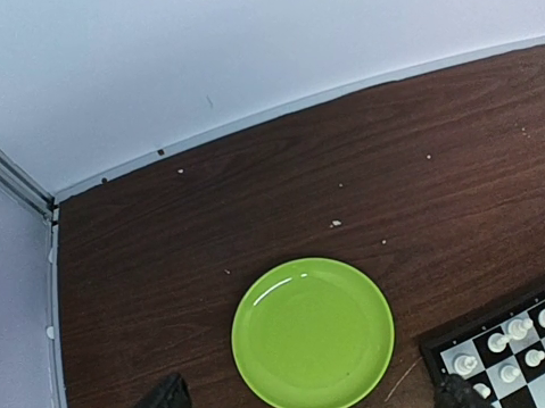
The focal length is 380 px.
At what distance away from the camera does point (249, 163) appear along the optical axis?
474 mm

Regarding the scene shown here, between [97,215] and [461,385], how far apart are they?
500 mm

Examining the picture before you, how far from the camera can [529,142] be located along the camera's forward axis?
1.318 feet

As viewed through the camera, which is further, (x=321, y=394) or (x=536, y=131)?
(x=536, y=131)

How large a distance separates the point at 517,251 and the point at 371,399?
0.214 meters

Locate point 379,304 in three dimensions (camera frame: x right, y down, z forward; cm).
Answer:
(9.8, 9.3, 33.7)

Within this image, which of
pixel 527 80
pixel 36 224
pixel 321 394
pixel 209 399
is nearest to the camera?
pixel 321 394

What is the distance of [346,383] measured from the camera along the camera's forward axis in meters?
0.317

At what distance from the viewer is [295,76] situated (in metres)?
0.490

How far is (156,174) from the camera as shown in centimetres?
49.9

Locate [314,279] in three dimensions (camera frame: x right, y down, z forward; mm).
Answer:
(41, 74, 371)

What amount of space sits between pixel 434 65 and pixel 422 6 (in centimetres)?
9.8

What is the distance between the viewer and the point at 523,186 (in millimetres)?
376

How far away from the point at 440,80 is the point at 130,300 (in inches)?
19.47

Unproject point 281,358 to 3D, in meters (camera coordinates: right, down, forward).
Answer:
(0.007, 0.146, 0.342)

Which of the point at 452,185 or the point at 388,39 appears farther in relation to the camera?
the point at 388,39

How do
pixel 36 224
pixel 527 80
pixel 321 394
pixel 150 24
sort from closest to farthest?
1. pixel 321 394
2. pixel 150 24
3. pixel 527 80
4. pixel 36 224

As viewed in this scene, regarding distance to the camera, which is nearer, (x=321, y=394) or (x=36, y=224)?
(x=321, y=394)

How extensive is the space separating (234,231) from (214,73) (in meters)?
0.199

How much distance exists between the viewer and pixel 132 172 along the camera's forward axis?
51.2 cm

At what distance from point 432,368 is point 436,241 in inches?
5.26

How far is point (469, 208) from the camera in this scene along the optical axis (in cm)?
38.0

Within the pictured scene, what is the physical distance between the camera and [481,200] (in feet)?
1.249
